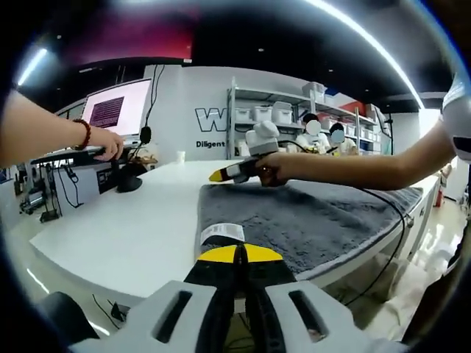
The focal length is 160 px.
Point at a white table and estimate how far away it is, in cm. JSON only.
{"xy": [125, 221], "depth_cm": 18.3}
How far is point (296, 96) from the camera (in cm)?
244.0
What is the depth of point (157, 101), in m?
2.383
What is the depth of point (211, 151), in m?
2.915
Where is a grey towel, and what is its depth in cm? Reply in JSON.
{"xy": [308, 221], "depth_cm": 19.1}
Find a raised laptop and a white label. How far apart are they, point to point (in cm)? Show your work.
Raised laptop: at (118, 111), depth ≈ 37.9 cm
White label: at (224, 232), depth ≈ 15.4 cm
Gap across the image ≈ 48.8 cm
Depth gap = 37.9 - 15.4 = 22.5 cm
Total distance = sqrt(gap across the image^2 + depth gap^2) = sqrt(48.8^2 + 22.5^2) = 53.7 cm
